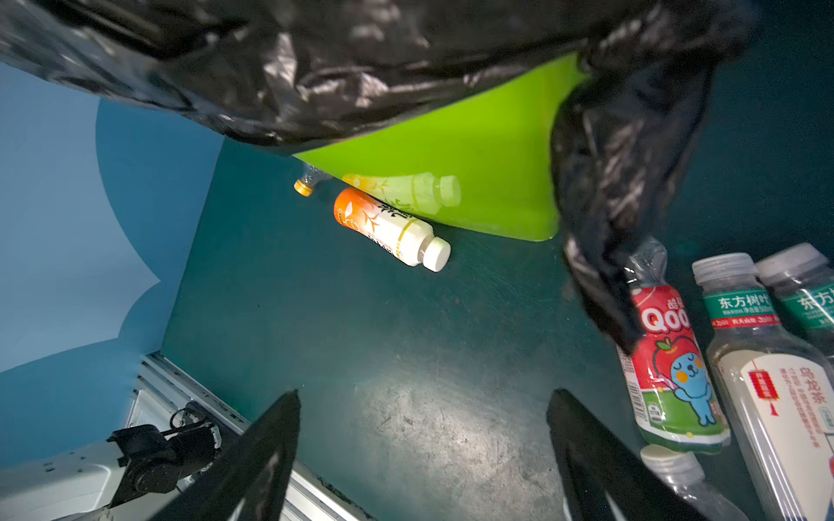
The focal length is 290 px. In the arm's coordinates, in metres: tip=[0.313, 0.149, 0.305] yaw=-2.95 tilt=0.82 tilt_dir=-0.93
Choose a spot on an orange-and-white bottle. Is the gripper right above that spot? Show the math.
Orange-and-white bottle: at (404, 234)
Where the gripper would land: (519, 343)
Offset right in the image: about -0.126 m
Offset up in the image: about 0.128 m
Image right, in the arm's axes = (cos(yaw), sin(yaw)) = (cos(-2.95), sin(-2.95)) = (-0.982, -0.190)
Image up, in the arm's axes = (-sin(yaw), cos(yaw)) = (0.190, -0.982)
Move = offset right * image right + offset up * image up = -0.126 * (-0.982, -0.190) + 0.128 * (0.190, -0.982) = (0.148, -0.102) m
New position = tip + move = (0.313, 0.149) + (0.148, -0.102) = (0.461, 0.047) m
Length of the move = sqrt(0.148^2 + (-0.102)^2) = 0.180 m
Lined up (within 0.02 m)? 0.180 >= 0.02, so no
